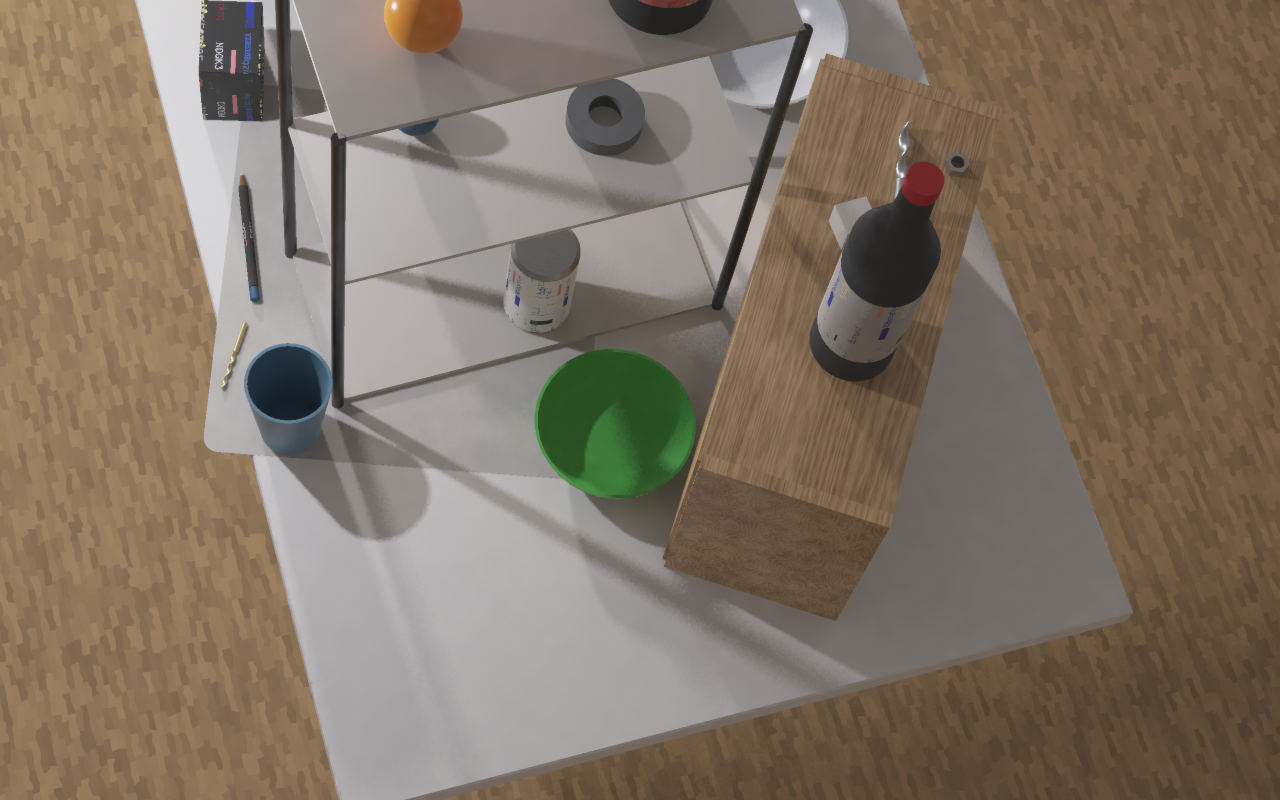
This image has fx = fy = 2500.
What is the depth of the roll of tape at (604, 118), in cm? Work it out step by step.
Actual size ≈ 7.3 cm
Edge pixels: (566, 127), (644, 109)
Apparent size = √((644 - 566)² + (127 - 109)²) = 80 px
Distance from the camera = focal length · actual size / apparent size = 2500 · 7.3 / 80 = 228.1 cm
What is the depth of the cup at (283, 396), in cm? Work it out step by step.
Actual size ≈ 10.2 cm
Edge pixels: (269, 447), (299, 345)
Apparent size = √((299 - 269)² + (447 - 345)²) = 106 px
Distance from the camera = focal length · actual size / apparent size = 2500 · 10.2 / 106 = 240.6 cm
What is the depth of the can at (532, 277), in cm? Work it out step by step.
Actual size ≈ 6.3 cm
Edge pixels: (507, 274), (574, 284)
Apparent size = √((574 - 507)² + (284 - 274)²) = 68 px
Distance from the camera = focal length · actual size / apparent size = 2500 · 6.3 / 68 = 231.6 cm
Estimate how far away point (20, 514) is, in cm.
310.1
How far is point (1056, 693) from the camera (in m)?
3.160
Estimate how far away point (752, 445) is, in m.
2.152
